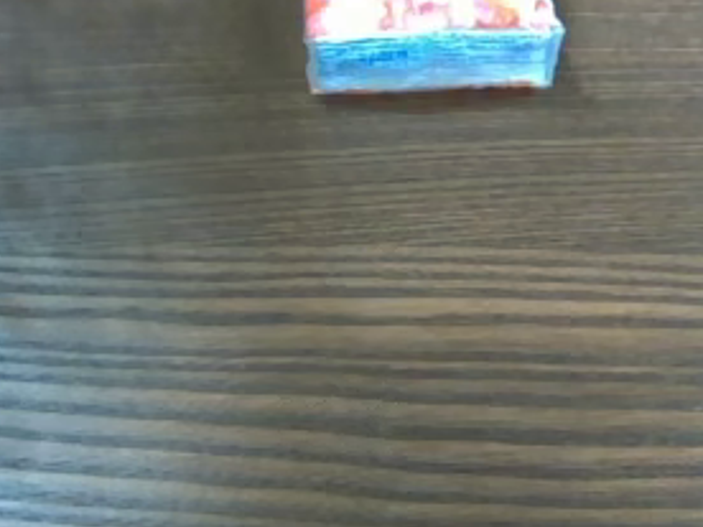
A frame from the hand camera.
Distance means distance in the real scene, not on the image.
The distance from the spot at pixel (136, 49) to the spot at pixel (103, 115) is 26 mm.
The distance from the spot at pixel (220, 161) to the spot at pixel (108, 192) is 33 mm.
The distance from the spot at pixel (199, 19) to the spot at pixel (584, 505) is 189 mm.
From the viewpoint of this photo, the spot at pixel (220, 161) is 248 mm away.
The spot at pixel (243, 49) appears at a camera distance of 266 mm.
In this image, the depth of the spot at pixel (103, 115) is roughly 256 mm.
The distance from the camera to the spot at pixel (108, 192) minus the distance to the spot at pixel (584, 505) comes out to 42 mm.
